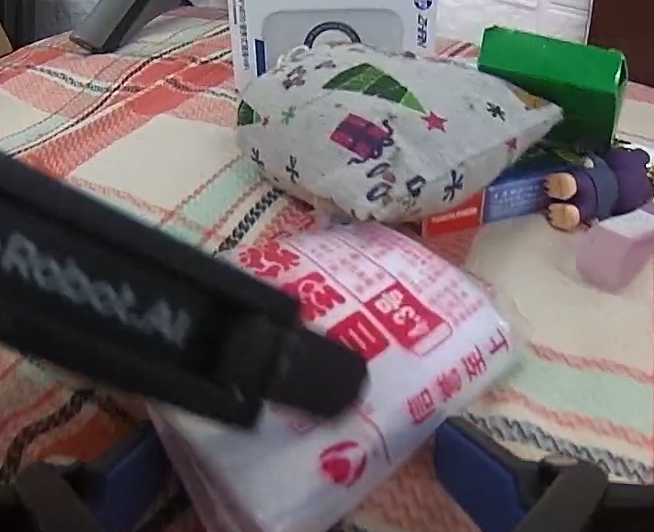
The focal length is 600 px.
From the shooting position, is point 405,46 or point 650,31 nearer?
point 405,46

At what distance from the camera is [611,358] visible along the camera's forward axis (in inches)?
6.97

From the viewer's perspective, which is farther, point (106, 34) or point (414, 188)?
point (106, 34)

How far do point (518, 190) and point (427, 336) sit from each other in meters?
0.12

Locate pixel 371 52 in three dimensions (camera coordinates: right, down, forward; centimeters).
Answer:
(1.9, -8.8, 23.5)

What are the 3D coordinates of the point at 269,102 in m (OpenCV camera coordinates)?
(-0.023, -0.066, 0.234)

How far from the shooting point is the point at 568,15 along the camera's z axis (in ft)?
1.45

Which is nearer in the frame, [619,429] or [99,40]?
[619,429]

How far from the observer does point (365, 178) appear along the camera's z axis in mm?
184

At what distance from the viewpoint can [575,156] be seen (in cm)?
23.8

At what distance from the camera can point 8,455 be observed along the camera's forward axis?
0.499ft

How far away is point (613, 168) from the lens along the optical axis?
9.34 inches

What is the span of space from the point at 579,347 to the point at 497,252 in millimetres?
54

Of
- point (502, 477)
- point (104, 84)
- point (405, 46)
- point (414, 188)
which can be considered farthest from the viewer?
point (104, 84)

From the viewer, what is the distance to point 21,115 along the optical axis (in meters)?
0.34

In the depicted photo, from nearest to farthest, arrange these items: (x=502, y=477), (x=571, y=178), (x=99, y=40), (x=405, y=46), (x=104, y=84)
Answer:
(x=502, y=477), (x=571, y=178), (x=405, y=46), (x=104, y=84), (x=99, y=40)

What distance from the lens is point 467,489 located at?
0.11 meters

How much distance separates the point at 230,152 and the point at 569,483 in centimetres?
24.0

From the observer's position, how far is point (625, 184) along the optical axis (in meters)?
0.23

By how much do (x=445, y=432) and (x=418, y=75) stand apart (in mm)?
139

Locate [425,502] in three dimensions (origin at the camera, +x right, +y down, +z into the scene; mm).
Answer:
(25, 58, 139)

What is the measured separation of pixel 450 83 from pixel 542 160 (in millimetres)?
59

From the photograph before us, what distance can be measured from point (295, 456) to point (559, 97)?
17.6 centimetres
